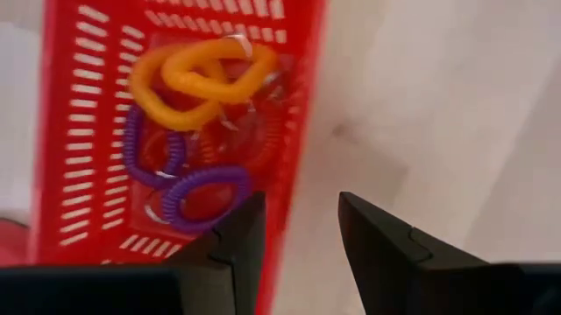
Seen from the camera, point (x=22, y=149) lies at a depth of 7 inches.
In camera coordinates, point (x=465, y=47) has a depth of 6 inches.
In this photo, of point (x=188, y=75) and point (x=324, y=125), the more distant one is point (x=324, y=125).
Measured from the camera, point (x=356, y=234) is 3 inches away.
In camera coordinates, point (x=463, y=164) has a depth of 6 inches.
Point (x=28, y=101) has a depth from the camera of 7 inches.
